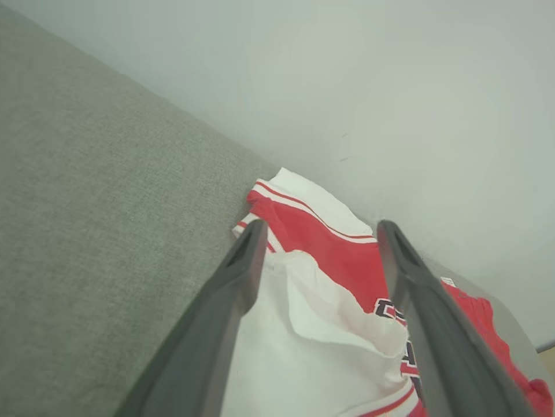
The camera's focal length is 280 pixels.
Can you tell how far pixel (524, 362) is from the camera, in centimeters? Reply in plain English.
In camera coordinates, pixel (524, 362) has a depth of 40.0 cm.
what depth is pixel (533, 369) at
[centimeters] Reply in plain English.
The depth of pixel (533, 369) is 40.6 cm.
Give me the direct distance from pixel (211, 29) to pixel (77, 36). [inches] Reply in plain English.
Measured point to point, pixel (211, 29) and pixel (77, 36) are 7.6 in apart.
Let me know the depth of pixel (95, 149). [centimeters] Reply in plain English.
Seen from the camera, pixel (95, 149) lies at a depth of 20.0 cm.
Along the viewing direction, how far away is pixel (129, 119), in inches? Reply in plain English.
Pixel (129, 119) sits 9.6 in from the camera.
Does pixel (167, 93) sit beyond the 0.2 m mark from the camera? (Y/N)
Y.
